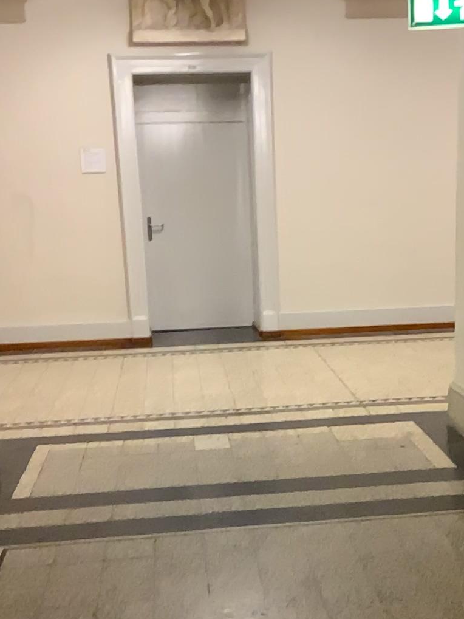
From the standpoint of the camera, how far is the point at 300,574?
3.58 meters

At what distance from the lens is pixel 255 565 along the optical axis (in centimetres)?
368

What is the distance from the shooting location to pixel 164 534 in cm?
405

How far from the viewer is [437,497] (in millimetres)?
4329

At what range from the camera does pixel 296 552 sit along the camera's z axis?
3.79m

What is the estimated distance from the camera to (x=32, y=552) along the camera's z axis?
12.9 feet
